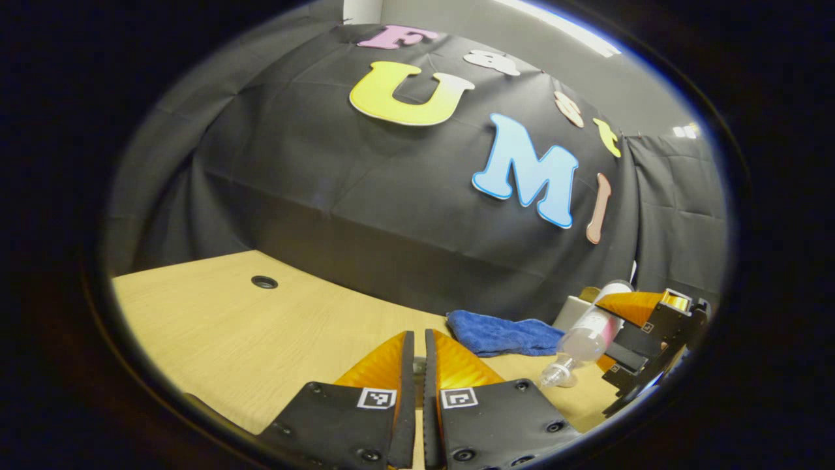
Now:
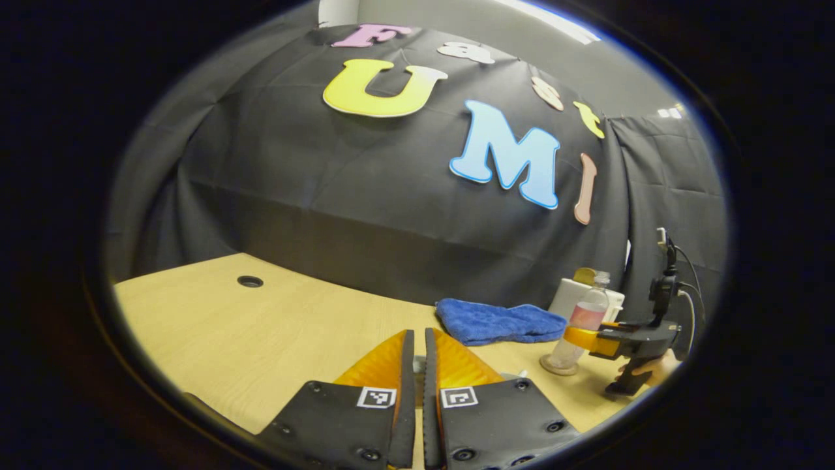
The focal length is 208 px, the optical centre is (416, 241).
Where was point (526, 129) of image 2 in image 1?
[547, 146]
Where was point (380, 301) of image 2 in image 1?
[393, 309]
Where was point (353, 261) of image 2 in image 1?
[369, 268]
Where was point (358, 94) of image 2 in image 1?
[385, 99]
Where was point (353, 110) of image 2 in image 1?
[380, 115]
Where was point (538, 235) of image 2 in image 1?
[550, 253]
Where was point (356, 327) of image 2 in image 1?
[372, 335]
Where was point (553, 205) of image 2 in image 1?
[567, 224]
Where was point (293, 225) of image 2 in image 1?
[311, 227]
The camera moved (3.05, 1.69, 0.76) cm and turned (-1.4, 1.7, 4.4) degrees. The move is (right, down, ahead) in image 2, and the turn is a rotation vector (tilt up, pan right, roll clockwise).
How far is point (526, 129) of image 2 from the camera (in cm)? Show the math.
Match in image 1: (547, 146)
Lens distortion: too large to triangulate
Depth by eye: about 54.8 cm
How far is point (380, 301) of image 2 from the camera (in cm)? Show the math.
Match in image 1: (393, 309)
Lens distortion: too large to triangulate
Depth by eye: about 47.8 cm
